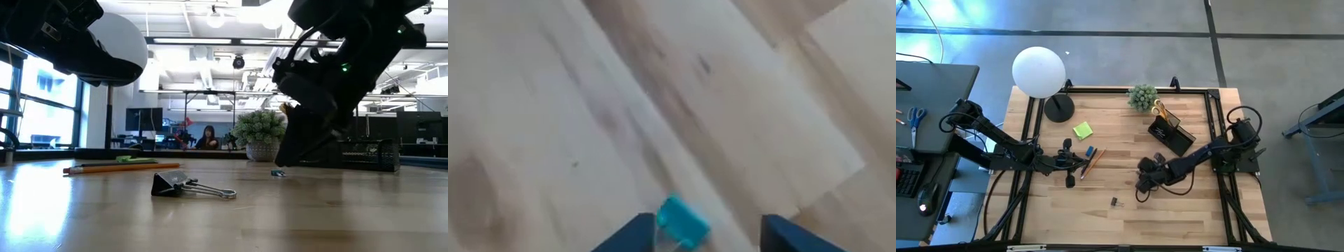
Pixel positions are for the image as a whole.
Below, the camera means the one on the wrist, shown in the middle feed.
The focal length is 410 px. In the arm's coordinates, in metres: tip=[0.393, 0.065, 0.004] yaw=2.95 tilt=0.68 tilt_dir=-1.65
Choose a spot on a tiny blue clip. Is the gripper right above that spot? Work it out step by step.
Tiny blue clip: at (682, 223)
Spot straight below the gripper: (714, 236)
Offset right in the image ~ -0.010 m
Offset up in the image ~ 0.003 m
Image right, in the arm's axes = (cos(yaw), sin(yaw)) = (cos(2.95), sin(2.95)) = (-0.982, 0.190)
Image up, in the arm's axes = (-sin(yaw), cos(yaw)) = (-0.190, -0.982)
Move = offset right * image right + offset up * image up = -0.010 * (-0.982, 0.190) + 0.003 * (-0.190, -0.982) = (0.009, -0.005) m
Goal = tip + move = (0.393, 0.065) + (0.009, -0.005) = (0.402, 0.060) m
Length of the move = sqrt(0.009**2 + (-0.005)**2) = 0.010 m
Lined up (within 0.02 m)? 0.010 < 0.02, so yes
